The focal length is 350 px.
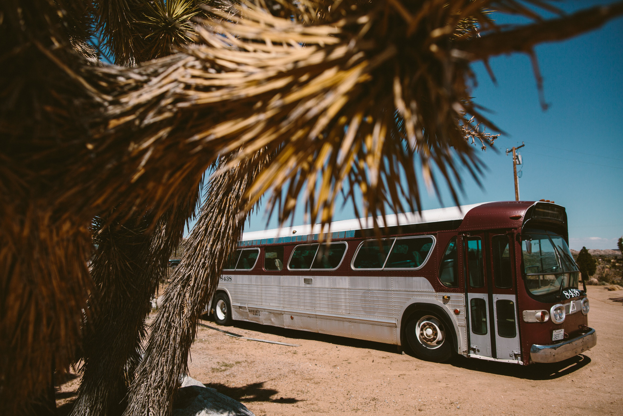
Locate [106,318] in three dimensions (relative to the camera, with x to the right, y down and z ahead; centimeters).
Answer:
(-199, 107, 337)

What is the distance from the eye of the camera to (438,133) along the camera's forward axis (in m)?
1.06

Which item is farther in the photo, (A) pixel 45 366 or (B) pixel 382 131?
(A) pixel 45 366

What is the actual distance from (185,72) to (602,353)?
29.3 feet

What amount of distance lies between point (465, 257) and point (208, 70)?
6368mm

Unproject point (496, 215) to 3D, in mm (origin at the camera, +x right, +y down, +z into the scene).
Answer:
(3335, 135, 6254)

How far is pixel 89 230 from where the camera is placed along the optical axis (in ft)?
4.17

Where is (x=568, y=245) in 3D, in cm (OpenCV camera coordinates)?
(496, 73, 671)

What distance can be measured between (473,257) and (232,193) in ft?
17.3

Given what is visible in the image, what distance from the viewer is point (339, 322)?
8.12m

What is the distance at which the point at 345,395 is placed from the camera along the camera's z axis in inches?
208

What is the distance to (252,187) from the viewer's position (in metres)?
0.93

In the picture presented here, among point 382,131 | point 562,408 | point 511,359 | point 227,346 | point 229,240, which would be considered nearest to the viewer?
point 382,131

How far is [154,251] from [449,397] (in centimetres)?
452

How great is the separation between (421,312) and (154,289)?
5452 millimetres

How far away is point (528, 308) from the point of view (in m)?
5.57

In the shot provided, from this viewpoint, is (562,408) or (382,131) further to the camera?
(562,408)

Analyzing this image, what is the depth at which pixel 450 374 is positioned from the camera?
5.98 metres

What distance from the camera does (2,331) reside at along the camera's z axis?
99cm

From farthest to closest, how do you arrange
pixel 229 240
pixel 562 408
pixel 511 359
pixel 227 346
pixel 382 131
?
pixel 227 346 → pixel 511 359 → pixel 562 408 → pixel 229 240 → pixel 382 131

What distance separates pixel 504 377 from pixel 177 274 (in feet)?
18.7

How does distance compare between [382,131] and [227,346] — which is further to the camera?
[227,346]

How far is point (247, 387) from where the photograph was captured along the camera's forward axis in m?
5.71
